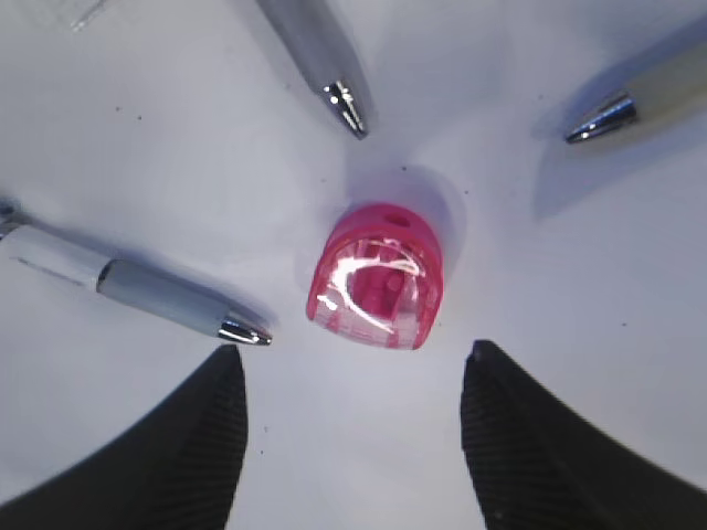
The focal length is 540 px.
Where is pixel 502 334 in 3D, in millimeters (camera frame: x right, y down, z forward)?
(46, 28, 171)

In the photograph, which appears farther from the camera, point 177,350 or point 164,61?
point 177,350

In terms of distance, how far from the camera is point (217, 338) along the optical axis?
0.607 ft

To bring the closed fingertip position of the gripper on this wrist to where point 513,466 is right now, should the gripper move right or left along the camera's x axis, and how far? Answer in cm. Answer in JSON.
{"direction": "right", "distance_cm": 2.7}

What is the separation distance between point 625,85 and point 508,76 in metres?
0.027

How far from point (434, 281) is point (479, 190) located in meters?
0.029

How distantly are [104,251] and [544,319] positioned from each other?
140mm

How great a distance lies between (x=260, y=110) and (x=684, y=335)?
14.0cm

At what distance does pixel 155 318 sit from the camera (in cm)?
18.5

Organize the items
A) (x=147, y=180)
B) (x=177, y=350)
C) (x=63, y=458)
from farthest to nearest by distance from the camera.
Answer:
1. (x=63, y=458)
2. (x=177, y=350)
3. (x=147, y=180)

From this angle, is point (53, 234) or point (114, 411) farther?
point (114, 411)

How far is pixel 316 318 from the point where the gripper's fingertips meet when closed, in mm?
37

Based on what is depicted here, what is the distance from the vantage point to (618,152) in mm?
143

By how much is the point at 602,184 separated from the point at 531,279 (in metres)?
0.033

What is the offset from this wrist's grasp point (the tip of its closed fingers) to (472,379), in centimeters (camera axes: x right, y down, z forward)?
(2.5, 0.2, -1.1)

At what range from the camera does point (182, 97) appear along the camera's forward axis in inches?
5.98

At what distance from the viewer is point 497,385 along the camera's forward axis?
0.313 ft

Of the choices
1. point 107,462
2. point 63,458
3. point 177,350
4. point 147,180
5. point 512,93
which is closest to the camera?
point 107,462

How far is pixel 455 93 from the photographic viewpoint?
142 mm

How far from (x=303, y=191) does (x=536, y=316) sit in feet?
0.264

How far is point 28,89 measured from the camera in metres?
0.157

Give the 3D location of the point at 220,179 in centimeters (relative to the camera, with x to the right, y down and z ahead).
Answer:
(-4.0, -1.9, 16.1)

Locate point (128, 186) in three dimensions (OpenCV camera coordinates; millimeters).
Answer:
(-69, -17, 166)

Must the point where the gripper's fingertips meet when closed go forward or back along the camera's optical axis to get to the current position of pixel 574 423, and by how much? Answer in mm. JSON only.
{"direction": "back", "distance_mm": 37}

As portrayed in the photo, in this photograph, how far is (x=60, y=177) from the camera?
0.167 metres

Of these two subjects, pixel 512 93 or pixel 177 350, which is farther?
pixel 177 350

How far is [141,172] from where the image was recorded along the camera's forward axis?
0.535 feet
